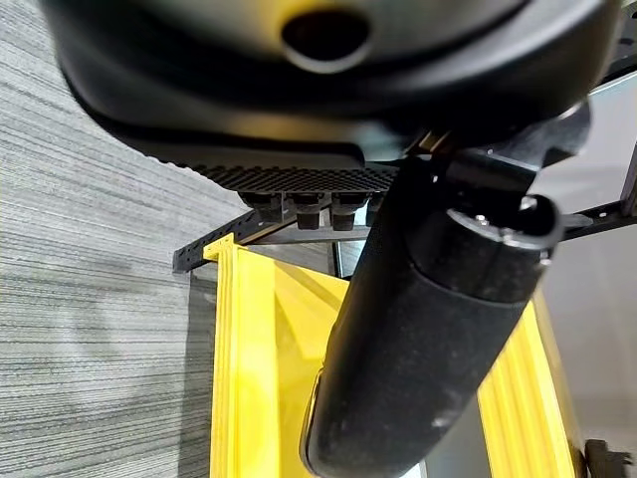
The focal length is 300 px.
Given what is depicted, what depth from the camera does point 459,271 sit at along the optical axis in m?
0.07

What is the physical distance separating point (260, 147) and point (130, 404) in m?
0.63

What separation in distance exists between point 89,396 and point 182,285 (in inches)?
9.33

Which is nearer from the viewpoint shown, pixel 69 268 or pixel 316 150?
pixel 316 150

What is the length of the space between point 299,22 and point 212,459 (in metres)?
0.56

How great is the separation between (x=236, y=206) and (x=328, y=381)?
771mm

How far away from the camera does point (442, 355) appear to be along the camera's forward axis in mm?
81

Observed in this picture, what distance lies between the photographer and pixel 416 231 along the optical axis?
0.240ft

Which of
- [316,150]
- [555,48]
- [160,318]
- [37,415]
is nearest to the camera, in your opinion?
[555,48]

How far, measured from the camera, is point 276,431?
48.9cm

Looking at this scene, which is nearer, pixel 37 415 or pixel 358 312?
pixel 358 312

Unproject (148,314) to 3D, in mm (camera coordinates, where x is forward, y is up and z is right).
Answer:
(572, -120, -347)

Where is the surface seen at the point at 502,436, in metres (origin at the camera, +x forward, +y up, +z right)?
(0.255, -0.157, 0.143)

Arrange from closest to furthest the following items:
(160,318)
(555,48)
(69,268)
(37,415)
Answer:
(555,48) < (37,415) < (69,268) < (160,318)

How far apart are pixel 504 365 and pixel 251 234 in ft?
1.33

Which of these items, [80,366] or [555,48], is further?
[80,366]

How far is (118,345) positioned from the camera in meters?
0.52

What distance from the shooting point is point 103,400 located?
0.49m

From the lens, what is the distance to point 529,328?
0.27m

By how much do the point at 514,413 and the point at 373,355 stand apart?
0.24 meters

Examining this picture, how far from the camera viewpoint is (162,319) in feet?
1.93

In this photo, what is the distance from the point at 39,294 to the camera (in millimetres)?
456

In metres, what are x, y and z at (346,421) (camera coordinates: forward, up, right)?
(0.099, -0.056, 0.005)
